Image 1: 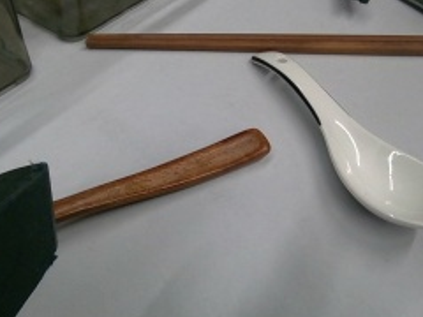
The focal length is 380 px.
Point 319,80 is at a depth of 218 mm.
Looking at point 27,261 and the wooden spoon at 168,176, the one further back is the wooden spoon at 168,176.
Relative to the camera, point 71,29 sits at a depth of 213 mm.
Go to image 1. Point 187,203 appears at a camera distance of 159 mm.
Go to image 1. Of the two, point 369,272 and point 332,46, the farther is point 332,46.
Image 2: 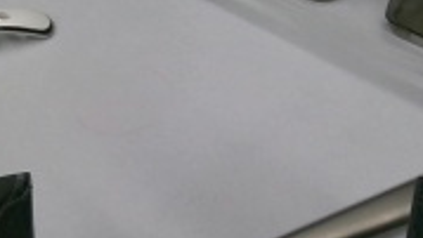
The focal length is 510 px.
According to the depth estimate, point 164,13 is 240 mm from the camera.
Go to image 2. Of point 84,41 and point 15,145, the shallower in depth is point 15,145.
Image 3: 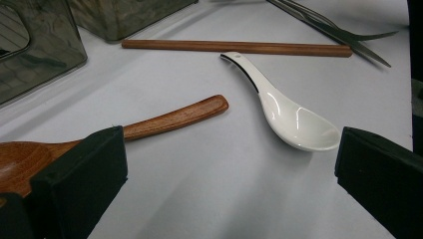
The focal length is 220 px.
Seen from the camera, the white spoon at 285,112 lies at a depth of 160 mm.
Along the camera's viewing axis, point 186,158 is 140 mm out.
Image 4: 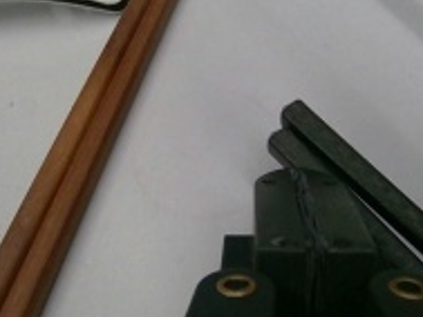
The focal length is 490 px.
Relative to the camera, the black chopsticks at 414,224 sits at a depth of 89 mm.
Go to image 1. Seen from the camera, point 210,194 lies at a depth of 163 mm.
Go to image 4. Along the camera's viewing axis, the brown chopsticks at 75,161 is 124 mm out.
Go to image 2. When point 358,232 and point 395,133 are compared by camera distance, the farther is point 395,133.
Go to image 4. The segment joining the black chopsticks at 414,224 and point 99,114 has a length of 83 mm.
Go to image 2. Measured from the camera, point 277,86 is 200 mm away.
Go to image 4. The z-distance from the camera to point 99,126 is 129 mm.
